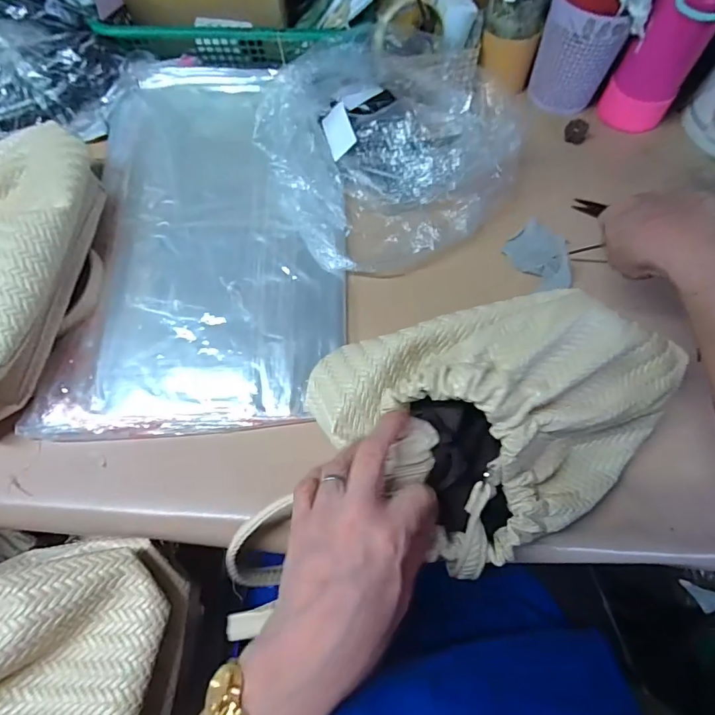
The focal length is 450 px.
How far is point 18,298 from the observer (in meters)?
0.370

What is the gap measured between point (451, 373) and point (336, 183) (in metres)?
0.299

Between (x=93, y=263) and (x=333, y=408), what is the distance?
302 millimetres

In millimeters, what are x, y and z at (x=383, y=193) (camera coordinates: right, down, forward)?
(29, -182, 499)

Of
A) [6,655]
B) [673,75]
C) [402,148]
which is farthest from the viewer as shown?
[673,75]

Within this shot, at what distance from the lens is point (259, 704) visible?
0.734 feet

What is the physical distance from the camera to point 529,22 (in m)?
0.531

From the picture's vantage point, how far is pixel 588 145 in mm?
584

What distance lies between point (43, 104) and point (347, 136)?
37.8 centimetres

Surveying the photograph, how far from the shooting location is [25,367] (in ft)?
1.293

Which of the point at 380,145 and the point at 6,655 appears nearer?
the point at 6,655

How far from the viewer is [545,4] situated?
51.7cm

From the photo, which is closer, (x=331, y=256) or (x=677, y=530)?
(x=677, y=530)

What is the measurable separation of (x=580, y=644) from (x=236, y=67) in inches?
27.40

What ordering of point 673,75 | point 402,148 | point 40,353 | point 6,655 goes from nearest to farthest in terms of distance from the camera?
point 6,655 < point 40,353 < point 402,148 < point 673,75

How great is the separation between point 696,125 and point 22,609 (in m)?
0.831

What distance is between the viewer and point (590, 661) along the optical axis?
0.229 m

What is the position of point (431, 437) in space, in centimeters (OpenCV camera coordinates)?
(5.2, 5.6, 31.4)

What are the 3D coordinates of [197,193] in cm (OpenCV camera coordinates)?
(-18.1, -18.6, 51.0)

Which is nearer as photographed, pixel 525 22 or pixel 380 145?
pixel 380 145

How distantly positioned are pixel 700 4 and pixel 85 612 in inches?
30.95

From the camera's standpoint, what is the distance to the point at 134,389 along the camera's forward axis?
40.8 cm

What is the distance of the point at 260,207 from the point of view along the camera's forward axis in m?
0.500
